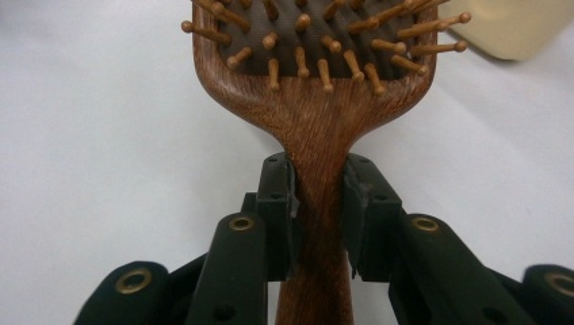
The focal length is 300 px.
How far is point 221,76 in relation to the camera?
7.8 centimetres

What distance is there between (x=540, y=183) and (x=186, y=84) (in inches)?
8.48

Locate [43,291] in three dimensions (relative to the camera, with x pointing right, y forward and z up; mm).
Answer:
(-107, 129, -57)

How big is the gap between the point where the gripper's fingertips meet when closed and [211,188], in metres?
0.064

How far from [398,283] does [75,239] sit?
146 millimetres

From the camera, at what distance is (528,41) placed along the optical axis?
183 mm

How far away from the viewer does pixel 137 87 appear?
181mm

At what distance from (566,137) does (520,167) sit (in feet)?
0.139

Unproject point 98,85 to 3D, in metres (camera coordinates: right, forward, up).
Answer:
(-0.116, 0.180, 0.047)

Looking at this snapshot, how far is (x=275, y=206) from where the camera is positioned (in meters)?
0.070

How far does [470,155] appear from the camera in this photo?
0.559 ft

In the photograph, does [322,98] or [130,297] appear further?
[322,98]

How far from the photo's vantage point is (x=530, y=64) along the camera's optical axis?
8.13 inches

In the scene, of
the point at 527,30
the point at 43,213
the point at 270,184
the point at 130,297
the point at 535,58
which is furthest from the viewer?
the point at 535,58

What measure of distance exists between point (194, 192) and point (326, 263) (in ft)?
0.299

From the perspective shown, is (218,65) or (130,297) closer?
(130,297)

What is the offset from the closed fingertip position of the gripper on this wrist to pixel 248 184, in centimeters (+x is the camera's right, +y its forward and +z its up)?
(-2.9, 4.3, -0.5)

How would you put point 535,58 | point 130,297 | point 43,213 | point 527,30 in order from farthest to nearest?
point 535,58, point 527,30, point 43,213, point 130,297

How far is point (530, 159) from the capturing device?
0.171 m

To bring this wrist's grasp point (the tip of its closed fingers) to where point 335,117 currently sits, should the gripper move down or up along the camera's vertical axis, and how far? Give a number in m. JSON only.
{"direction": "up", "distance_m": 0.019}

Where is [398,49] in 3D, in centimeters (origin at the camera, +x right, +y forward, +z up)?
(3.0, 7.8, 3.0)

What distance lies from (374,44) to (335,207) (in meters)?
0.047

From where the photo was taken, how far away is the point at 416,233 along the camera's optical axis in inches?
2.55

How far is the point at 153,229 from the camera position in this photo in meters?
0.143

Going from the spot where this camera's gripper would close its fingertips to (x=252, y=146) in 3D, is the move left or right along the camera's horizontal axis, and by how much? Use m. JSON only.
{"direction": "left", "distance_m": 0.028}
